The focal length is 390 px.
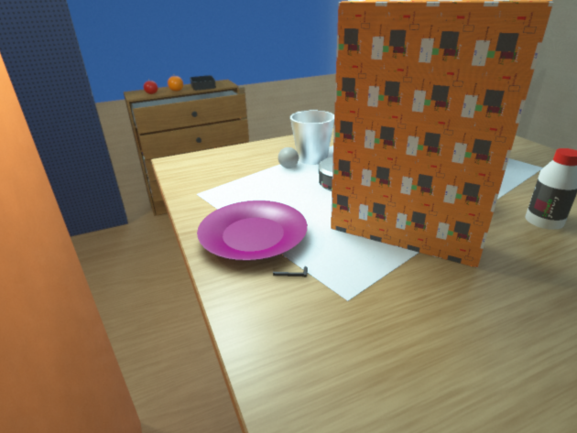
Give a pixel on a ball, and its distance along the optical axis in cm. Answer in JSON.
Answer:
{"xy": [288, 157], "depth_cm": 72.2}

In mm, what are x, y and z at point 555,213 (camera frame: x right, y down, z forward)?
(366, -4, 537)

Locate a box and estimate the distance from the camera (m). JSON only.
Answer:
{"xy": [429, 116], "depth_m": 0.424}

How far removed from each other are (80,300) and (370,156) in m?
0.64

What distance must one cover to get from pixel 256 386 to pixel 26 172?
0.52 meters

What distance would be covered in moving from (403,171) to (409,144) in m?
0.04

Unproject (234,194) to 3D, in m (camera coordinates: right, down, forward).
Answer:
(-0.091, -0.037, 0.663)

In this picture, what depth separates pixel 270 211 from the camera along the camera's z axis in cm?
59.2

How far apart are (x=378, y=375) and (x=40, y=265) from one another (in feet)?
1.65

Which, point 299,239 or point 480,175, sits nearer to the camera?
point 480,175

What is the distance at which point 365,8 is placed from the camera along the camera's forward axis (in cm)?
40.5

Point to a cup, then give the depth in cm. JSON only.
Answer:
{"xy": [312, 135], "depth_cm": 72.0}

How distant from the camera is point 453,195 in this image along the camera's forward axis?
0.45m

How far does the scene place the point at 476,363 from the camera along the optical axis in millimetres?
363

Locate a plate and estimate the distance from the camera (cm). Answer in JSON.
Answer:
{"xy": [252, 230], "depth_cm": 55.9}

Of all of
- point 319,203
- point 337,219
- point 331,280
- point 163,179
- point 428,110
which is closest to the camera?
point 428,110

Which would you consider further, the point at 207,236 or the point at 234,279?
the point at 207,236

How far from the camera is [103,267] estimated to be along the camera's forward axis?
1827 millimetres

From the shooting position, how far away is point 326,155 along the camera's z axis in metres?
0.76

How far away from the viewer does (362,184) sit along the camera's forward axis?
0.50 m

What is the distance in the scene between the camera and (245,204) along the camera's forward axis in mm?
603
